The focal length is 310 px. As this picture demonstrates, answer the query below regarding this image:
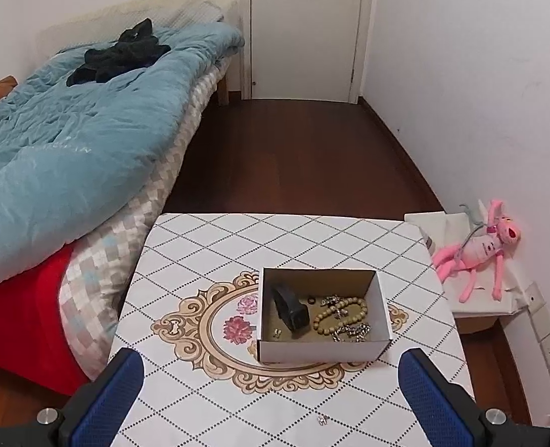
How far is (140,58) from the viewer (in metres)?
1.261

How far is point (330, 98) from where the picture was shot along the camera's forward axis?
2354 millimetres

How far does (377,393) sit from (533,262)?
0.741 m

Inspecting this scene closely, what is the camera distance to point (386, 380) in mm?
386

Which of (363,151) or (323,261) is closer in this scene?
(323,261)

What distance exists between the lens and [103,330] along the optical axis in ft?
1.438

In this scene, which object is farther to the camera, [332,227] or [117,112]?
[117,112]

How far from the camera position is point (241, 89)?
2.272 meters

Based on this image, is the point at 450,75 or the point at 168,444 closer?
the point at 168,444

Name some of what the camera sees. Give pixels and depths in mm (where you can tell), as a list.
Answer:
- blue quilt (29, 158): 473 mm
- black band (290, 309)
- small open cardboard box (383, 303): 403 mm
- wooden bead bracelet (341, 312)
- closed door (307, 1): 1789 mm

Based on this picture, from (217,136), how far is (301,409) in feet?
5.658

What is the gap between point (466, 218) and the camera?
3.230 feet

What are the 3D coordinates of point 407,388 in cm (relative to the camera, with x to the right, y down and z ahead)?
(5.0, 5.9, 9.5)

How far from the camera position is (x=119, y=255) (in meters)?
0.541

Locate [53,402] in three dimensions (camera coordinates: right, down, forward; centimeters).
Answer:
(-68.3, 52.5, 64.9)

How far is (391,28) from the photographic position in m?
1.603

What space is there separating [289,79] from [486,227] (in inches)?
73.21

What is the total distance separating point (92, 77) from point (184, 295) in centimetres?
136.6
